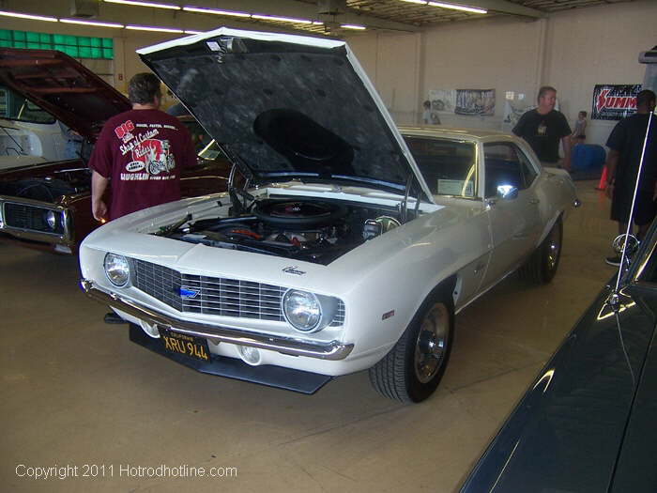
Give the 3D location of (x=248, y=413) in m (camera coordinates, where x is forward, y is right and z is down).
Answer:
(2.88, -0.40, 0.84)

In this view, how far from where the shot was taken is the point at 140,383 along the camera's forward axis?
3178 mm

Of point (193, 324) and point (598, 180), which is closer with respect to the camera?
point (193, 324)

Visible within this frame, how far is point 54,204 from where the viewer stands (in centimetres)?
421

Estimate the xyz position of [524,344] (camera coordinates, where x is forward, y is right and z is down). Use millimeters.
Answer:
(3719, 1272, 634)

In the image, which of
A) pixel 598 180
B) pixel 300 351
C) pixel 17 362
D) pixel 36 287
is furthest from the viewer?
pixel 598 180

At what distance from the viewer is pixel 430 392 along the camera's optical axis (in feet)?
9.82

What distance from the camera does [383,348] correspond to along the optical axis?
8.03 ft

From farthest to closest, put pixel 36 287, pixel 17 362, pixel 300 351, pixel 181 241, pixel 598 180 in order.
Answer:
pixel 598 180, pixel 36 287, pixel 17 362, pixel 181 241, pixel 300 351

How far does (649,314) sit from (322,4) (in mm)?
13440

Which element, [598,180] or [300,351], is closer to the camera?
[300,351]

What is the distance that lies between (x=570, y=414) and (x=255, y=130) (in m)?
2.63

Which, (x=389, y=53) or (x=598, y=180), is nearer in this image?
(x=598, y=180)

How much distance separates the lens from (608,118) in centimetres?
1404

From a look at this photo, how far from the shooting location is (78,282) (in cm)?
494

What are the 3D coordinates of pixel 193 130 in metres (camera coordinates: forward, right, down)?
(6.09, -1.43, -1.24)

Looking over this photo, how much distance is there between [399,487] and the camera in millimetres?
2322

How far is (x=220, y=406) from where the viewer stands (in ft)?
9.68

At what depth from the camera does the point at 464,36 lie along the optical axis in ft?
57.4

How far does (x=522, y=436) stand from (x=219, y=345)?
60.1 inches

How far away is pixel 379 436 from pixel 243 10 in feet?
46.3

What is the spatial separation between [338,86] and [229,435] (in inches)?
68.7

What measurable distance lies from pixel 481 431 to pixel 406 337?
596 millimetres
